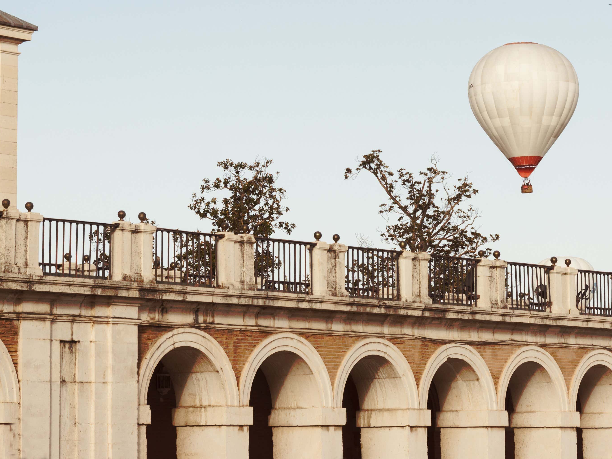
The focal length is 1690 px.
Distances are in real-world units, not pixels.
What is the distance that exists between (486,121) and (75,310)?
15647 millimetres

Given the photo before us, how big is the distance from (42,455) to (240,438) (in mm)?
3849

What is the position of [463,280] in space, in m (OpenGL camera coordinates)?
(2.89, -0.93, -31.02)

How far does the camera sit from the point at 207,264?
2695 cm

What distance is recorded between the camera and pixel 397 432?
29835mm

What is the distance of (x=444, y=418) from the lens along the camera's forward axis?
3155 cm

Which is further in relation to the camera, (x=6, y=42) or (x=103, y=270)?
(x=6, y=42)

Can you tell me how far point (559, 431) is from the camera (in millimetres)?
32535

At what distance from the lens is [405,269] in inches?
1174

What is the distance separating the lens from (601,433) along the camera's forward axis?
34.4 m

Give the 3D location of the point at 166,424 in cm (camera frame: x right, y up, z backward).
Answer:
(-256, -359, -3119)

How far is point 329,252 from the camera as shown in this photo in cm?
2855

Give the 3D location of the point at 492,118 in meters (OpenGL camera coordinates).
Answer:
(4.20, 2.49, -38.01)

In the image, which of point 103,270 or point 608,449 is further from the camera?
point 608,449

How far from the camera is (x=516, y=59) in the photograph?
37349 mm

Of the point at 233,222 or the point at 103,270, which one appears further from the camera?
the point at 233,222

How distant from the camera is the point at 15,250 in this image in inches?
955

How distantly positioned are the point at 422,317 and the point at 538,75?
364 inches

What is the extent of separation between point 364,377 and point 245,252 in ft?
14.0

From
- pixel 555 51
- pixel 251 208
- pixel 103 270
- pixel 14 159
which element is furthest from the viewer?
pixel 251 208

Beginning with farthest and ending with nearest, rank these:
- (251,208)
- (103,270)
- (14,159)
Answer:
(251,208) → (14,159) → (103,270)

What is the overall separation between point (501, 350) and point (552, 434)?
2254 mm

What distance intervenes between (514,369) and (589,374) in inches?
128
